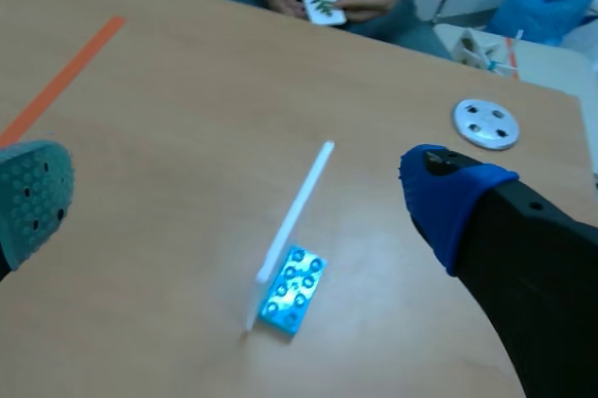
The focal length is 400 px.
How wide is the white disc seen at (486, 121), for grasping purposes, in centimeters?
Somewhere near 7.9 cm.
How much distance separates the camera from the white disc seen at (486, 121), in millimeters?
Close to 467 mm.
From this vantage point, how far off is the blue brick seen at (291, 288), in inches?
That's 12.7 in.
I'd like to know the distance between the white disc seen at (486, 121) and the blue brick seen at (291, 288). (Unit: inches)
12.2 in
